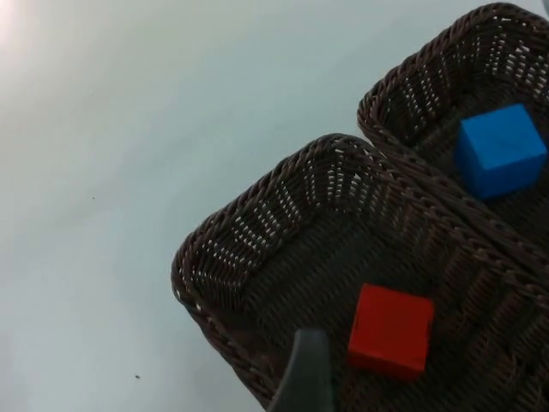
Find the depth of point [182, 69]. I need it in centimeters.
Around 56.7 centimeters.
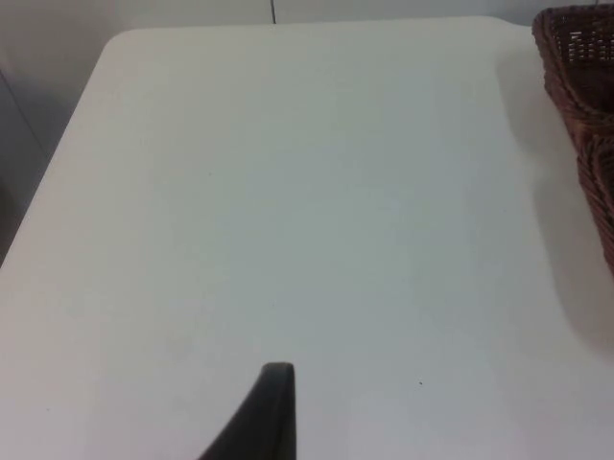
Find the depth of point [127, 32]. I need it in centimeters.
Around 76.9 centimeters.
